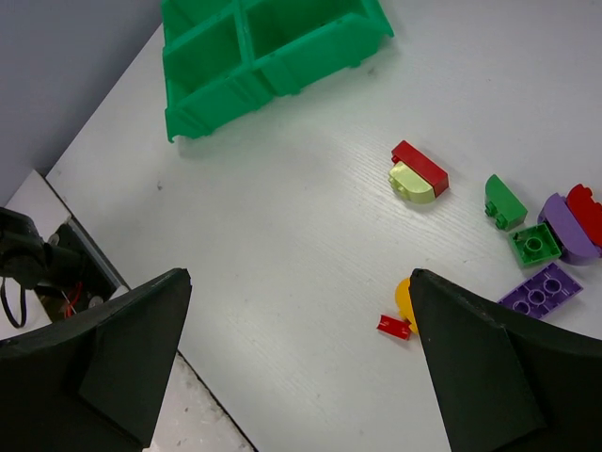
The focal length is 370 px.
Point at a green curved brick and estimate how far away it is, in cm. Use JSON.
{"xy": [504, 207], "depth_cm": 34.1}
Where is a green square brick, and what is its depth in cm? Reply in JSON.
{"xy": [536, 247], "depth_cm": 33.7}
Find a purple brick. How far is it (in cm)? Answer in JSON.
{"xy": [550, 287], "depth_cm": 32.1}
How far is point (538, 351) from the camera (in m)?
0.068
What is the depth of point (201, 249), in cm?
50.8
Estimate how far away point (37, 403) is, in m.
0.065
